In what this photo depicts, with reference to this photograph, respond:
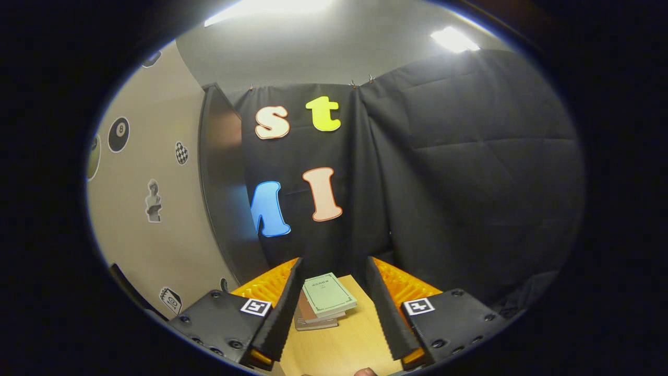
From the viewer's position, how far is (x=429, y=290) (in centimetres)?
7.2

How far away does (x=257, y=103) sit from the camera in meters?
0.52

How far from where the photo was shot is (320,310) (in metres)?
0.30

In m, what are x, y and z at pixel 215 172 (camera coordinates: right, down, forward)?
(-0.188, -0.035, 0.214)

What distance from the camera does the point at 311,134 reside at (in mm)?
599

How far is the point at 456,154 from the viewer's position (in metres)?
0.35

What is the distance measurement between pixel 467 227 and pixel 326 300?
439 mm

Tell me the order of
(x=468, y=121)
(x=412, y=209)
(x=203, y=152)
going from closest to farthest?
1. (x=203, y=152)
2. (x=468, y=121)
3. (x=412, y=209)

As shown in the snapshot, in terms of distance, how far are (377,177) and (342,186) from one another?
142 millimetres

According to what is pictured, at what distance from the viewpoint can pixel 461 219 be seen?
0.36 meters

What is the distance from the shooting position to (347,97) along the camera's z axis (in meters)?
0.64

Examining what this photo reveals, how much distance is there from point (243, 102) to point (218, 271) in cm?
64.7

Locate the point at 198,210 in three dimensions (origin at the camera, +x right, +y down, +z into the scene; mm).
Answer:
(-175, 27, 159)

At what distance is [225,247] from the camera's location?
199mm

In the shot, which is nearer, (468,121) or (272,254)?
(468,121)

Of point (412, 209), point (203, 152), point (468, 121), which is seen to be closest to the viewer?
point (203, 152)

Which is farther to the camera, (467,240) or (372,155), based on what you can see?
(372,155)

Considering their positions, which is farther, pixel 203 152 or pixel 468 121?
pixel 468 121

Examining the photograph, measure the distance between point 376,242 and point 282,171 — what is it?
1.548ft

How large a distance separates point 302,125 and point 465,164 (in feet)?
1.88

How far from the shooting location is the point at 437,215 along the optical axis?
0.43m

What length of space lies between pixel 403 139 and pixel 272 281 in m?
0.55

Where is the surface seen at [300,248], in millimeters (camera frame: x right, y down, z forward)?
(-127, 239, 581)
